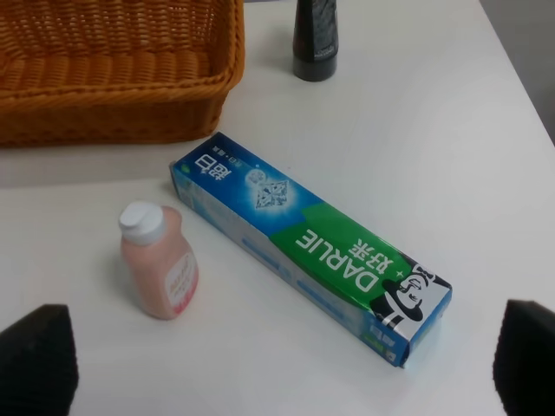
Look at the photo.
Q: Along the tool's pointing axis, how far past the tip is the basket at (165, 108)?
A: 345 mm
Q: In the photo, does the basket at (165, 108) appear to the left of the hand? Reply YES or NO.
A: YES
